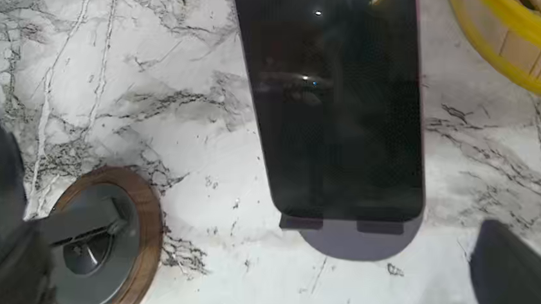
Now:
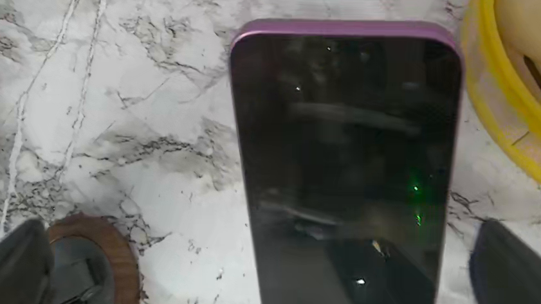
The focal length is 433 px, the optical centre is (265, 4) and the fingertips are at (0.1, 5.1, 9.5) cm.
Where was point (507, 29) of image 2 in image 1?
out of view
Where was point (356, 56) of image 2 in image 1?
out of view
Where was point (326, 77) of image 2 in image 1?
out of view
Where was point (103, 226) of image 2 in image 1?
[127, 173]
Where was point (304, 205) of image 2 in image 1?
[299, 71]
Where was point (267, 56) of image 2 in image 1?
out of view
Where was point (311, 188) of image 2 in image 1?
[303, 52]
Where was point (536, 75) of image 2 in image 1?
out of view
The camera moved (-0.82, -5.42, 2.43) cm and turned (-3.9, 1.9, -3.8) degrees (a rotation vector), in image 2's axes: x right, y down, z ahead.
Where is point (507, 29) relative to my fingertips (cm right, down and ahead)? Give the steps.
Match in image 1: out of view, so can't triangulate
Depth by eye ≈ 24.1 cm
Right of the camera = (x - centre x) × depth / focal length = (507 - 265) × 24.1 / 433 = 13.5 cm
Down from the camera = (y - centre y) × depth / focal length = (29 - 4) × 24.1 / 433 = 1.4 cm
From the fingertips = (right, down, depth) - fingertips = (13.5, 1.4, 24.1) - (0.1, 5.1, 9.5) = (13.4, -3.7, 14.6) cm
Between the fingers? no
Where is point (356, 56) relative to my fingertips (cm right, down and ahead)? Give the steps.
Match in image 1: out of view, so can't triangulate
Depth by eye ≈ 12.8 cm
Right of the camera = (x - centre x) × depth / focal length = (356 - 265) × 12.8 / 433 = 2.7 cm
Down from the camera = (y - centre y) × depth / focal length = (56 - 4) × 12.8 / 433 = 1.5 cm
From the fingertips = (right, down, depth) - fingertips = (2.7, 1.5, 12.8) - (0.1, 5.1, 9.5) = (2.6, -3.6, 3.3) cm
Between the fingers? no
